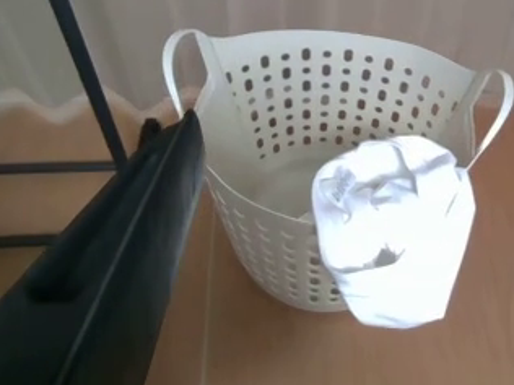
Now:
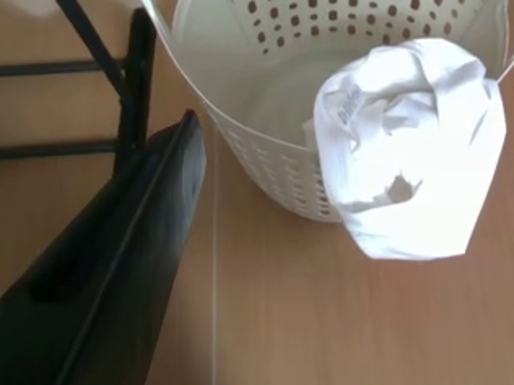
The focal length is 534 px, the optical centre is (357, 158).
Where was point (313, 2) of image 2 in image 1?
[306, 114]
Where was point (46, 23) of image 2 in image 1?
[62, 129]
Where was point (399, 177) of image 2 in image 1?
[384, 249]
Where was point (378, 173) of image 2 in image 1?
[366, 242]
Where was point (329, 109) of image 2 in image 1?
[324, 191]
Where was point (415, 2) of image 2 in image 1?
[395, 115]
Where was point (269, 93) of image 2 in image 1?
[263, 193]
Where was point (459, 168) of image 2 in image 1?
[435, 238]
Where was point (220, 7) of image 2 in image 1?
[228, 113]
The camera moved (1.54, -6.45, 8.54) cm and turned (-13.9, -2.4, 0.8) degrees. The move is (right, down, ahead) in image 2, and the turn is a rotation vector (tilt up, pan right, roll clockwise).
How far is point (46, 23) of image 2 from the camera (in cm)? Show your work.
In image 1: (62, 129)
Lens distortion: small
With the camera's turn undone = (62, 129) rotated by (13.9, 2.4, -0.8) degrees = (78, 1)
Parallax in x = 78 − 46 = 32 px
Pixels from centre = 78 − 357 = -279 px
Depth = (focal length × move right − pixels from centre × move ahead) ÷ parallax = (534 × 1.54 − (-279) × 8.54) ÷ 32 = (822.36 − (-2382.66)) ÷ 32 = 3205.02 ÷ 32 = 100.2 cm
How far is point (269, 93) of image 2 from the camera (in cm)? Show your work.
In image 1: (263, 193)
Lens distortion: small
With the camera's turn undone = (263, 193) rotated by (13.9, 2.4, -0.8) degrees = (284, 64)
Parallax in y = 64 − 93 = -29 px
Pixels from centre = 64 − 158 = -94 px
Depth = (focal length × move down − pixels from centre × move ahead) ÷ parallax = (534 × (-6.45) − (-94) × 8.54) ÷ (-29) = (-3444.3 − (-802.76)) ÷ (-29) = -2641.54 ÷ (-29) = 91.1 cm
